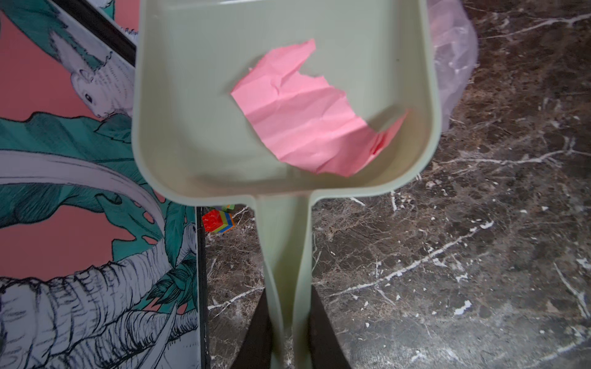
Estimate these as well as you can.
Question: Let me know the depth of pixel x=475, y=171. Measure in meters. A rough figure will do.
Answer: approximately 0.38m

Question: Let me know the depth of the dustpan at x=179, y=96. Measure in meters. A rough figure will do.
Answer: approximately 0.11m

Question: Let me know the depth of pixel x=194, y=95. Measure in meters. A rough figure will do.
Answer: approximately 0.11m

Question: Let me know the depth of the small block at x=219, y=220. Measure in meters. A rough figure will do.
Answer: approximately 0.43m

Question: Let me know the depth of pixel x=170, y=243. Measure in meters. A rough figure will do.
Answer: approximately 0.47m

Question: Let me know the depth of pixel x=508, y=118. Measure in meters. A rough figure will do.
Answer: approximately 0.38m

